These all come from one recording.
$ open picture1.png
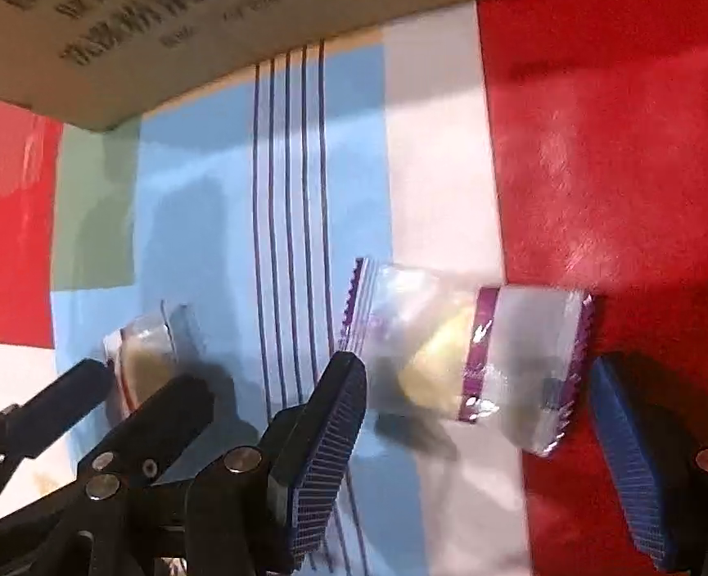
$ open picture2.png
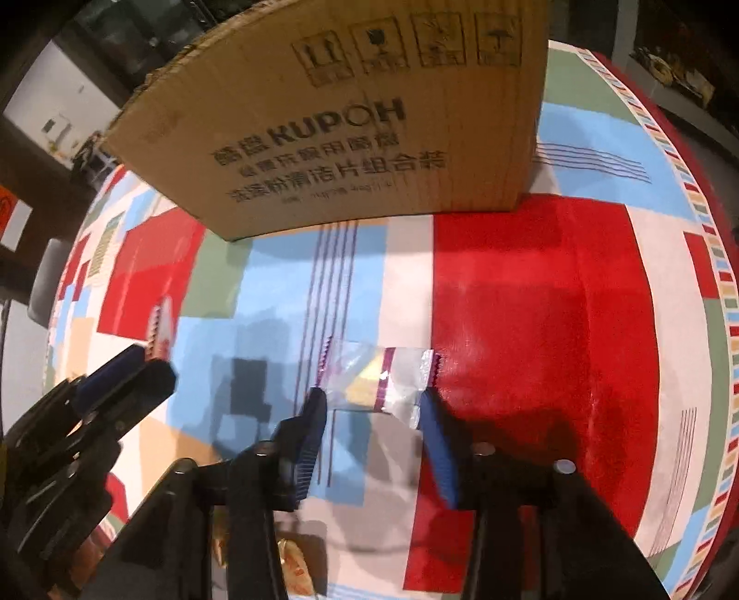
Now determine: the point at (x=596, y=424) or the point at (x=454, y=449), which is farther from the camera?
the point at (x=596, y=424)
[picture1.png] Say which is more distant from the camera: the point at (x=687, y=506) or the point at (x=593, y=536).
the point at (x=593, y=536)
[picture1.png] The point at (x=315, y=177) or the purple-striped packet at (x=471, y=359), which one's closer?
the purple-striped packet at (x=471, y=359)
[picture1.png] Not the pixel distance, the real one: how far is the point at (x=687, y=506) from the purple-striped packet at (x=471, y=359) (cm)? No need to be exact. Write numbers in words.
seven centimetres
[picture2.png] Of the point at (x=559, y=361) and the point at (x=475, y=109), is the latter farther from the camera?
no
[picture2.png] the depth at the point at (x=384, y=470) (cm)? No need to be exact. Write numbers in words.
fourteen centimetres
